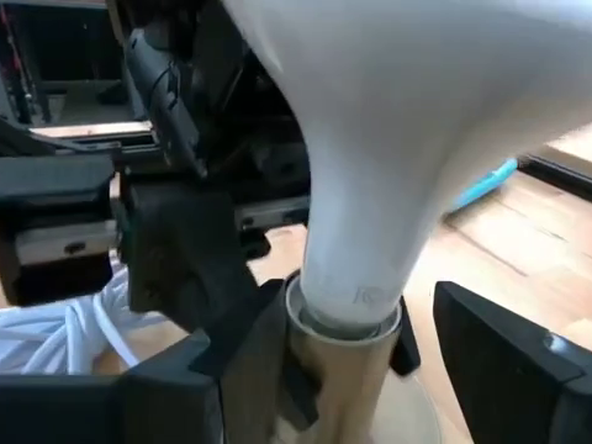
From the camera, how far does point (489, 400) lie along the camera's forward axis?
0.075 metres

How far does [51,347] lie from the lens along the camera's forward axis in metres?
0.195

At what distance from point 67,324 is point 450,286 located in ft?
0.600

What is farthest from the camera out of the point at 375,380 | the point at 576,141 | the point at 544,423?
the point at 576,141

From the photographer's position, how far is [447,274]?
0.898 feet

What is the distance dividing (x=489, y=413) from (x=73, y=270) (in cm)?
13.7

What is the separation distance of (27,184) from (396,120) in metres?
0.110

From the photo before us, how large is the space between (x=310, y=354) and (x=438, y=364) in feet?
0.418

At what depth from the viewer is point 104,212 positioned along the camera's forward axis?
5.32 inches

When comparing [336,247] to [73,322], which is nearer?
[336,247]

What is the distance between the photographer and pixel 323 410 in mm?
115

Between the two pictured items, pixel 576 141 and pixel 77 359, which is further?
pixel 576 141

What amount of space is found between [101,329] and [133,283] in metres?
0.072

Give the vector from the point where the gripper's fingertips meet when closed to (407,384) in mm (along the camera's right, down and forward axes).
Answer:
(34, 58, 78)

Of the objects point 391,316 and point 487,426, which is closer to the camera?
point 487,426

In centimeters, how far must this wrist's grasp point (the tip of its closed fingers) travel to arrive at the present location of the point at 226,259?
4.7

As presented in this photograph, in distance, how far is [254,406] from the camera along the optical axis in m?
0.075

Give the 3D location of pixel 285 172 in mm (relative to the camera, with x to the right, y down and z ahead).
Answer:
(-3, -18, 142)

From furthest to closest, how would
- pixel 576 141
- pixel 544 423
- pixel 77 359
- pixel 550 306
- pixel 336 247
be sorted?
pixel 576 141 → pixel 550 306 → pixel 77 359 → pixel 336 247 → pixel 544 423

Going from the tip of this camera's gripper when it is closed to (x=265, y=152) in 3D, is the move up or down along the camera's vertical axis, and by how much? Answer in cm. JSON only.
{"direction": "up", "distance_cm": 4.2}

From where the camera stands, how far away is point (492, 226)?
0.336 m

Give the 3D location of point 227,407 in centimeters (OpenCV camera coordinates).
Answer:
(-1.0, 2.8, 6.1)

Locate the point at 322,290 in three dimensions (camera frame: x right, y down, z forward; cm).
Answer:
(0.7, 1.7, 9.8)

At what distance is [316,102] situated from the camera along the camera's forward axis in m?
0.067

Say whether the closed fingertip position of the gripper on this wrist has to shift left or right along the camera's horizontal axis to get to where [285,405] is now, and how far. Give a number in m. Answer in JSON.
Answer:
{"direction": "left", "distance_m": 0.022}

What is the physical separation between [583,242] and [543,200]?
0.259ft

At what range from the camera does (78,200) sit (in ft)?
0.423
